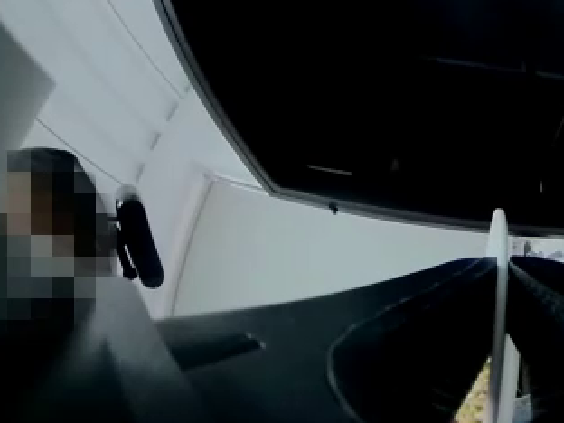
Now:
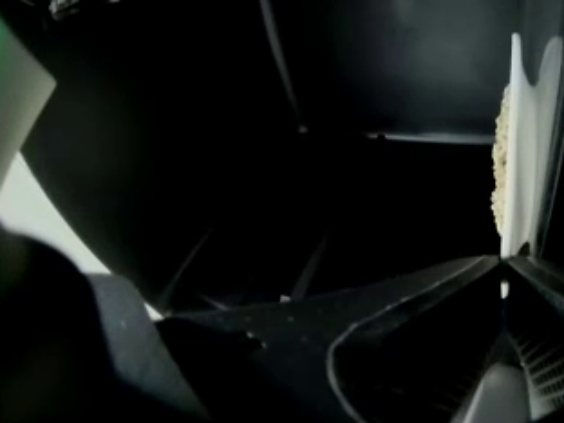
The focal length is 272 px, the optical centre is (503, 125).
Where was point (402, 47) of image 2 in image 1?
[458, 0]
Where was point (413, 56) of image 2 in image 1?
[465, 7]
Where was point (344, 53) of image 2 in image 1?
out of view
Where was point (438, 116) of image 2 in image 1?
[475, 51]
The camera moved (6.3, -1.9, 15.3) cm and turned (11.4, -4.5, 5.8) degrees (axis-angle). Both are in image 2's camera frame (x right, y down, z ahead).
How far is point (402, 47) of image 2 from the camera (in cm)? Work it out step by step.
Same point in image 1: (458, 0)
Lens distortion: too large to triangulate
Depth by eye: about 30.0 cm
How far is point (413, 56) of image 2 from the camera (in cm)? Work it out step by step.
Same point in image 1: (465, 7)
Lens distortion: too large to triangulate
Depth by eye: about 30.6 cm
